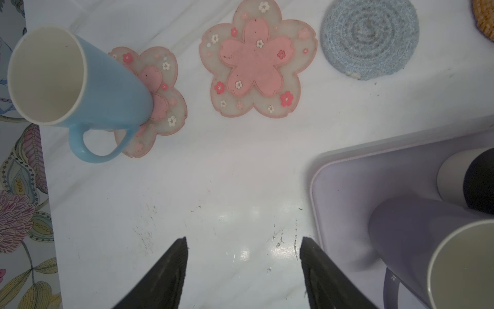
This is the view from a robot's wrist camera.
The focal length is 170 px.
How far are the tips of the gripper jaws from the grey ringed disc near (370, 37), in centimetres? 25.8 centimetres, roughly.
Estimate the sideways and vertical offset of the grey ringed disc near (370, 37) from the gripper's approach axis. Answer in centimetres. To center the grey ringed disc near (370, 37) on the tool axis, the gripper moves 15.1 centimetres right and 10.7 centimetres up.
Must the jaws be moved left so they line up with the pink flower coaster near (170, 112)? Yes.
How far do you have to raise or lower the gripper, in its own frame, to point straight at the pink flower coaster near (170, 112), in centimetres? In gripper coordinates, the vertical correction needed to align with the pink flower coaster near (170, 112) is 2.2 centimetres up.
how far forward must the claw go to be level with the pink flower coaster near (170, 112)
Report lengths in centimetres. The pink flower coaster near (170, 112) is 18.2 centimetres ahead.
